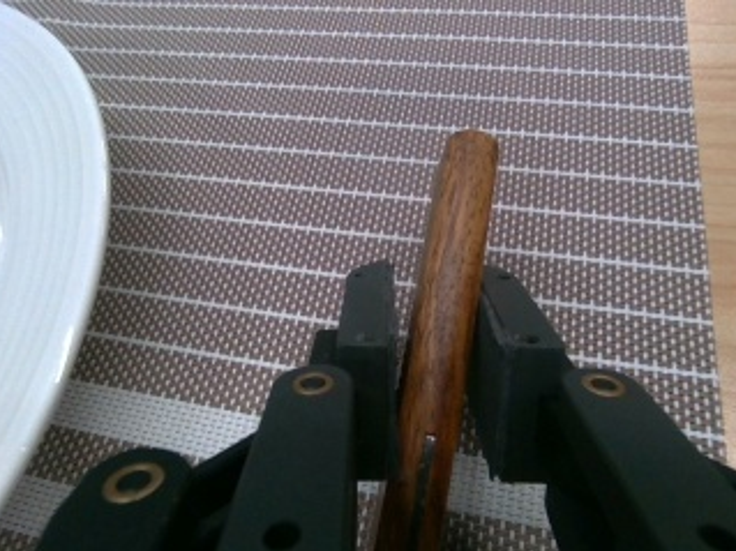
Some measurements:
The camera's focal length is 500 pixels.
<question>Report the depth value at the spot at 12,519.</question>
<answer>Depth: 0.113 meters.</answer>
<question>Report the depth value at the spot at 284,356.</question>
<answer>Depth: 0.122 meters.</answer>
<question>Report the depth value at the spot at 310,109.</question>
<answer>Depth: 0.158 meters.</answer>
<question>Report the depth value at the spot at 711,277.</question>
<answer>Depth: 0.117 meters.</answer>
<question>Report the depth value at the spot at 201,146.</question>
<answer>Depth: 0.158 meters.</answer>
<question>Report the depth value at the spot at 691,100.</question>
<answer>Depth: 0.141 meters.</answer>
